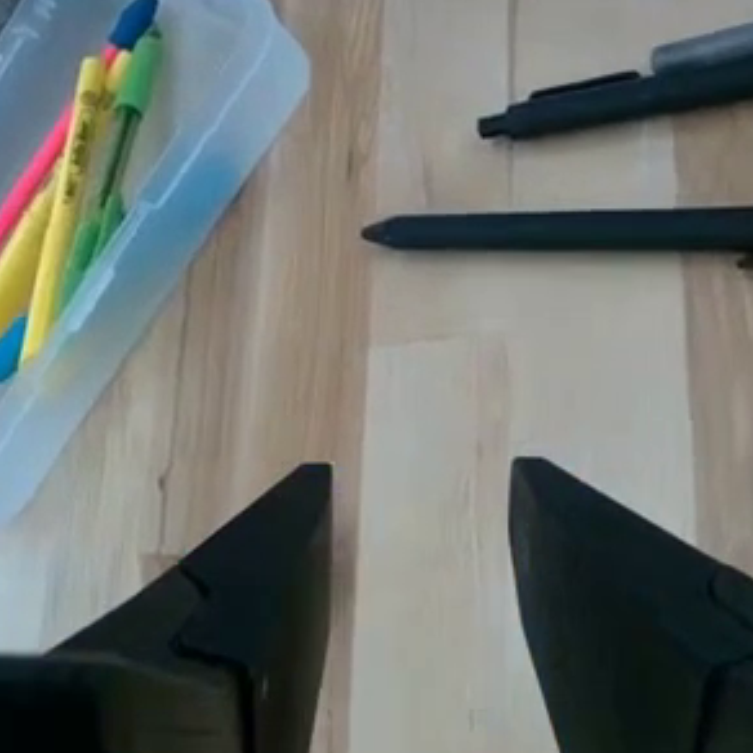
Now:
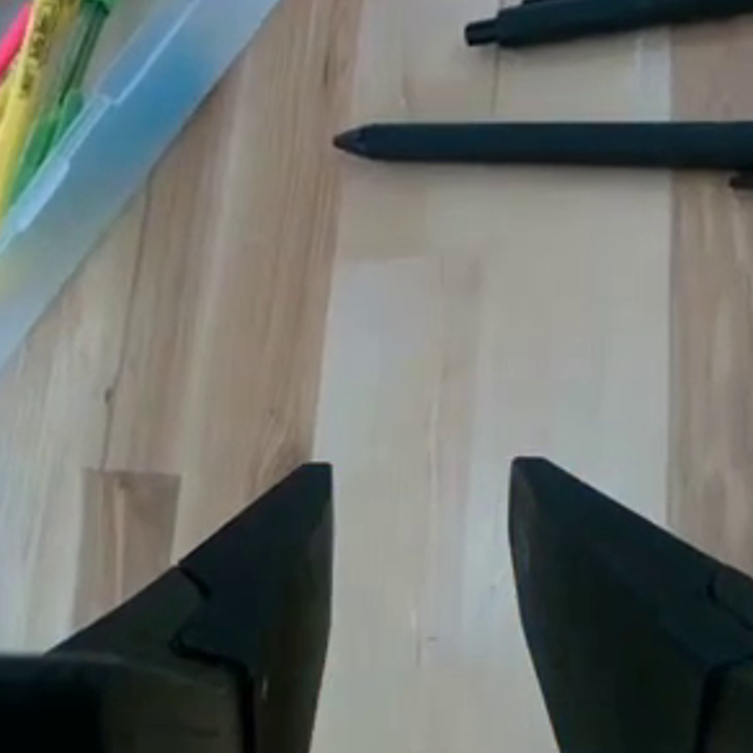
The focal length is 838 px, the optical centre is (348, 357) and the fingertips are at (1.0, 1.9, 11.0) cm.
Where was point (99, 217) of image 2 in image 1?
[143, 314]
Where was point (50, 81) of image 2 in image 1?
[91, 185]
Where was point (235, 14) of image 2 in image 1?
[261, 117]
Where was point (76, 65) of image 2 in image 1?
[114, 168]
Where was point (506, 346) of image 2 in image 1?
[536, 426]
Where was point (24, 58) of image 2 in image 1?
[66, 164]
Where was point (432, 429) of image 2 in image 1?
[471, 506]
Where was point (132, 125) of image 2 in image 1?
[170, 227]
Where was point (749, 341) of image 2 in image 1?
out of view
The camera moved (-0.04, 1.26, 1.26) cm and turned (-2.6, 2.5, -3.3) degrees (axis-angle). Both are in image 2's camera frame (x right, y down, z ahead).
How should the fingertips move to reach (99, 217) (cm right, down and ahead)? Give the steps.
In image 1: (143, 314)
Lens distortion: small
With the camera's turn undone = (143, 314) rotated by (2.6, -2.5, 3.3) degrees = (107, 262)
Shift in y = 262 - 217 = 45 px
Pixels from centre = 262 - 357 = -95 px
Depth = (focal length · move down - pixels from centre · move ahead) / shift = (838 · 1.26 - (-95) · 1.26) / 45 = (1055.88 - (-119.7)) / 45 = 1175.58 / 45 = 26.1 cm
Right of the camera = (x - centre x) · depth / focal length = (99 - 348) · 26.1 / 838 = -7.8 cm
Down from the camera = (y - centre y) · depth / focal length = (217 - 357) · 26.1 / 838 = -4.4 cm
Offset = (right, down, depth) - fingertips = (-7.8, -4.4, 26.1) - (1.0, 1.9, 11.0) = (-8.8, -6.3, 15.1) cm
Would the fingertips close on that exact spot? no
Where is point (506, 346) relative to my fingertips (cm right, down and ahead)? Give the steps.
In image 1: (536, 426)
Lens distortion: small
With the camera's turn undone = (536, 426) rotated by (2.6, -2.5, 3.3) degrees = (494, 397)
Shift in y = 397 - 346 = 51 px
Pixels from centre = 397 - 357 = 40 px
Depth = (focal length · move down - pixels from centre · move ahead) / shift = (838 · 1.26 - 40 · 1.26) / 51 = (1055.88 - 50.4) / 51 = 1005.48 / 51 = 19.7 cm
Right of the camera = (x - centre x) · depth / focal length = (506 - 348) · 19.7 / 838 = 3.7 cm
Down from the camera = (y - centre y) · depth / focal length = (346 - 357) · 19.7 / 838 = -0.3 cm
Offset = (right, down, depth) - fingertips = (3.7, -0.3, 19.7) - (1.0, 1.9, 11.0) = (2.7, -2.2, 8.7) cm
Would the fingertips close on that exact spot? no
